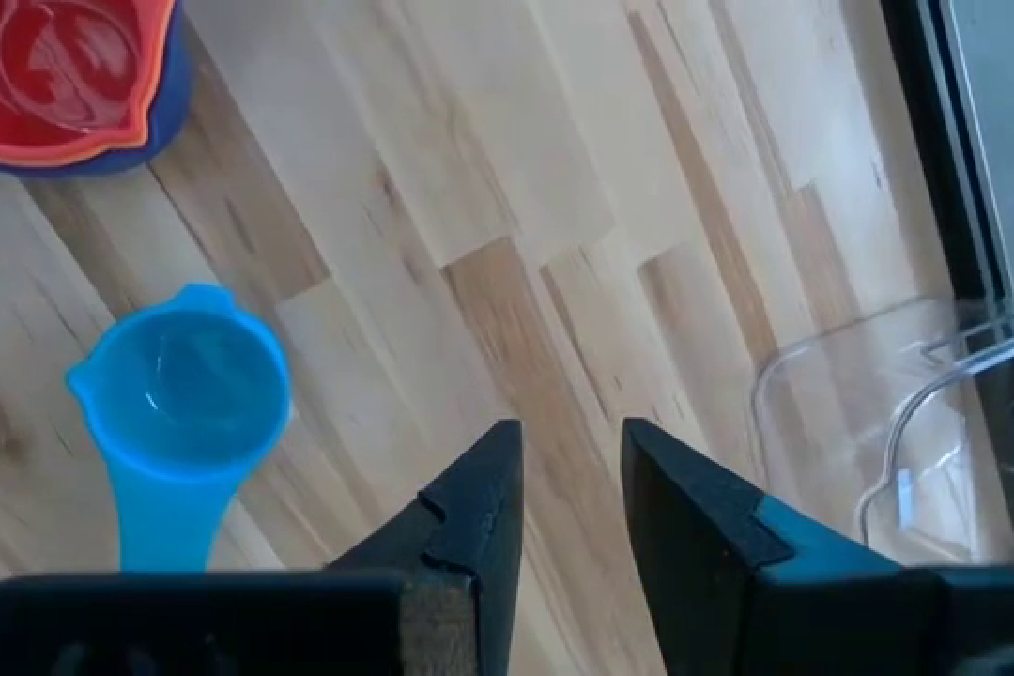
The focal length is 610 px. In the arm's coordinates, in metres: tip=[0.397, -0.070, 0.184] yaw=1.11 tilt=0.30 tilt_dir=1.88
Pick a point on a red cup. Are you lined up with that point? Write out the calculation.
Red cup: pixel (34, 72)
Where the gripper would land: (455, 320)
Gap right in the picture ~ -0.155 m
Gap up in the picture ~ 0.098 m
Picture right, in the arm's axes = (cos(yaw), sin(yaw)) = (cos(1.11), sin(1.11)) = (0.445, 0.896)
Picture up, in the arm's axes = (-sin(yaw), cos(yaw)) = (-0.896, 0.445)
Move = gap right * picture right + gap up * picture up = -0.155 * (0.445, 0.896) + 0.098 * (-0.896, 0.445) = (-0.157, -0.095) m
New position = tip + move = (0.397, -0.070) + (-0.157, -0.095) = (0.240, -0.165) m
Length of the move = sqrt((-0.157)**2 + (-0.095)**2) = 0.184 m
Lined up (within 0.02 m)? 0.184 >= 0.02, so no
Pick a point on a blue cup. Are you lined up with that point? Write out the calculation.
Blue cup: pixel (181, 384)
Where the gripper would land: (455, 320)
Gap right in the picture ~ -0.121 m
Gap up in the picture ~ -0.023 m
Picture right, in the arm's axes = (cos(yaw), sin(yaw)) = (cos(1.11), sin(1.11)) = (0.445, 0.896)
Picture up, in the arm's axes = (-sin(yaw), cos(yaw)) = (-0.896, 0.445)
Move = gap right * picture right + gap up * picture up = -0.121 * (0.445, 0.896) + (-0.023) * (-0.896, 0.445) = (-0.033, -0.119) m
New position = tip + move = (0.397, -0.070) + (-0.033, -0.119) = (0.364, -0.189) m
Length of the move = sqrt((-0.033)**2 + (-0.119)**2) = 0.123 m
Lined up (within 0.02 m)? 0.123 >= 0.02, so no
